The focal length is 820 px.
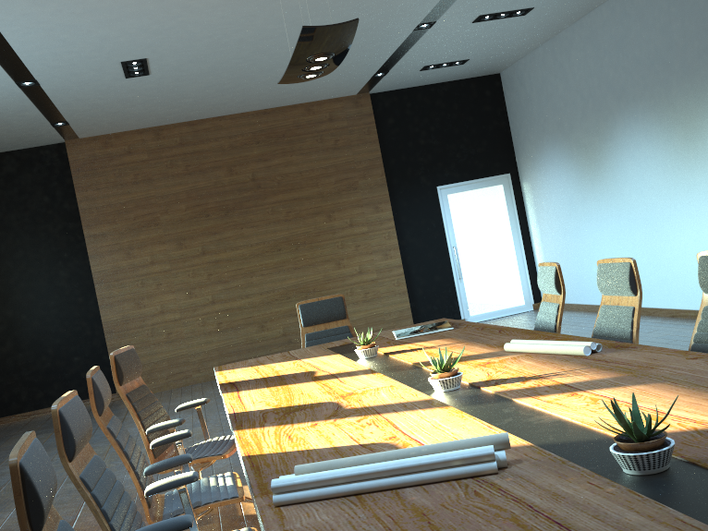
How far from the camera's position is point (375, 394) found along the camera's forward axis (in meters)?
3.57

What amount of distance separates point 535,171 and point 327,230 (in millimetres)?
3202

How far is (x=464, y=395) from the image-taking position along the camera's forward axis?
3.21 meters

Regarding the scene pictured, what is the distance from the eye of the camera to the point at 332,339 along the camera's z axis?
21.3ft

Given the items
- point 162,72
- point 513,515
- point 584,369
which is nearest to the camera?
point 513,515

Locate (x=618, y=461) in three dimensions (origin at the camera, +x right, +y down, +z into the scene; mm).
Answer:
(625, 463, 1936)

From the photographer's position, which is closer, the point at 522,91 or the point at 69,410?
the point at 69,410

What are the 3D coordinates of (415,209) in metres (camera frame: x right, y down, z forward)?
(0.93, -0.85, 12.46)

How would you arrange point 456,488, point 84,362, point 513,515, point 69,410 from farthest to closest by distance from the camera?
point 84,362
point 69,410
point 456,488
point 513,515

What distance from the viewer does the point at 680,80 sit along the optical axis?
8.53 m

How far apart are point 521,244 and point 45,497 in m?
11.4

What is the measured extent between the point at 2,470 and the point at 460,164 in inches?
307

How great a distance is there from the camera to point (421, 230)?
40.9 feet

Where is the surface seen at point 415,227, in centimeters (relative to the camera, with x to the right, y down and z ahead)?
(93, -57, 1246)

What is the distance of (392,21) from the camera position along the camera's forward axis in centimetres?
862

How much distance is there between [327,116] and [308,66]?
7.48 metres

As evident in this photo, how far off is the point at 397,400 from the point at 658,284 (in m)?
7.12

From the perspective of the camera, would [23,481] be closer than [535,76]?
Yes

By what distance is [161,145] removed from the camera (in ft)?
38.2

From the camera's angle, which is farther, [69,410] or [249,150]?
[249,150]

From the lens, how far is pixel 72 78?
8339mm

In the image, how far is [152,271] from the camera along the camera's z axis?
11567mm

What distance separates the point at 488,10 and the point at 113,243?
598 centimetres
